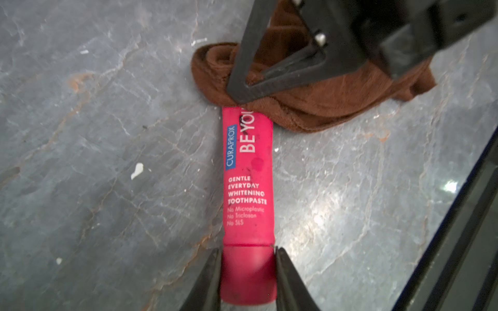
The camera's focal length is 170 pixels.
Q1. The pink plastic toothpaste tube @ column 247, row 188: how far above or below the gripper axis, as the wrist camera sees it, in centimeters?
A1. 3.0 up

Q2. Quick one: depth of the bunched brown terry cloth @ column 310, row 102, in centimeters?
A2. 12.3

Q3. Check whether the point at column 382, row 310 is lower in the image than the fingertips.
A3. yes

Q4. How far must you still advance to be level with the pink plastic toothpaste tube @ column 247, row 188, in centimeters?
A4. 1.6

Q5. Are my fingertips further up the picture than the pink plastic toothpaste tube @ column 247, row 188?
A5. no

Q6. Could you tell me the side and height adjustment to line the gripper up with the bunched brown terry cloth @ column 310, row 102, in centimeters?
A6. 4.4 right, then 6.4 up

